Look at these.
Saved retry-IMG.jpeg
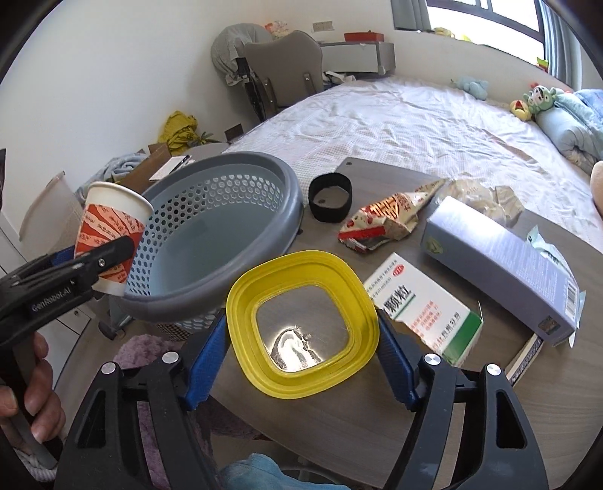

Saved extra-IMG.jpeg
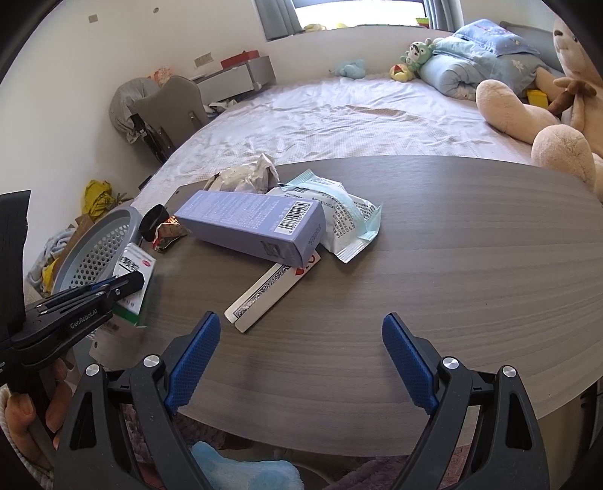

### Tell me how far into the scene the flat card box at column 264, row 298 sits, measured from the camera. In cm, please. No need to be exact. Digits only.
17

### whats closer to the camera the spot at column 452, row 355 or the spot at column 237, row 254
spot at column 452, row 355

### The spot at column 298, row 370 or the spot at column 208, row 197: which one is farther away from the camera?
spot at column 208, row 197

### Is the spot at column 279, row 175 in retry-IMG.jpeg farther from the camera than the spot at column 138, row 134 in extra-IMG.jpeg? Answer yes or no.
No

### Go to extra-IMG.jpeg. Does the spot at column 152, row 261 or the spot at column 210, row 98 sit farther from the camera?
spot at column 210, row 98

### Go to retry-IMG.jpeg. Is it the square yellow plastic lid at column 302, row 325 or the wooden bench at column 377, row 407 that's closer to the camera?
wooden bench

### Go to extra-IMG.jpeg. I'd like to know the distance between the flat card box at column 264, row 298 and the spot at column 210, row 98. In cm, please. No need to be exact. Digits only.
155

